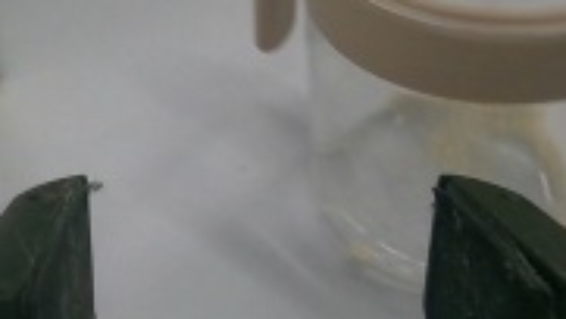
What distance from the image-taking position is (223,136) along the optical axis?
236 millimetres

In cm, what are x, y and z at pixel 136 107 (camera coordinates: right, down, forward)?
(-5.4, -1.9, 24.8)

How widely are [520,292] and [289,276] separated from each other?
0.398 ft

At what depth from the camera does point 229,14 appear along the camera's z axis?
0.916ft

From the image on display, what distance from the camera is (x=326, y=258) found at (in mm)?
202

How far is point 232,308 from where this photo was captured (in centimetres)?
19.2

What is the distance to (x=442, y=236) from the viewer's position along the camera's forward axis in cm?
10.0

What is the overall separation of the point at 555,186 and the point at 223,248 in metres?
0.101

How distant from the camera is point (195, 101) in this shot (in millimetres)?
248

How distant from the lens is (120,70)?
26.2cm

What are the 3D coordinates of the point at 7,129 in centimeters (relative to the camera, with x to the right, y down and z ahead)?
(-10.2, -1.1, 24.5)

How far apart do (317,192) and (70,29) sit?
134 millimetres

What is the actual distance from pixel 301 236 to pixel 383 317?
3.5cm

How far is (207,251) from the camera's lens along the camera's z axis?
8.09 inches

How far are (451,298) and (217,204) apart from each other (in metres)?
0.128

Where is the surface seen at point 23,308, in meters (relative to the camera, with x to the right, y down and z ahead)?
(-0.027, 0.015, 0.067)

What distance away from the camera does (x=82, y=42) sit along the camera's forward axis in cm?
27.4
